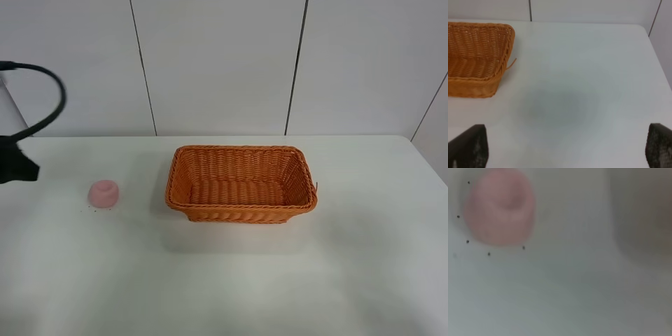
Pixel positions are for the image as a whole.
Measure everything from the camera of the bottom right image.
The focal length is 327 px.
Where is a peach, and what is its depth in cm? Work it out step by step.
Location: (499, 206)
Edge pixels: (462, 204), (534, 207)
Apparent size = √((534 - 462)² + (207 - 204)²) = 72 px
Actual size ≈ 7.9 cm
Distance from the camera = focal length · actual size / apparent size = 327 · 7.9 / 72 = 35.9 cm
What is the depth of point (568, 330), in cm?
34.6
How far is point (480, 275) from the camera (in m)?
0.353
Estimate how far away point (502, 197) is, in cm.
33.4
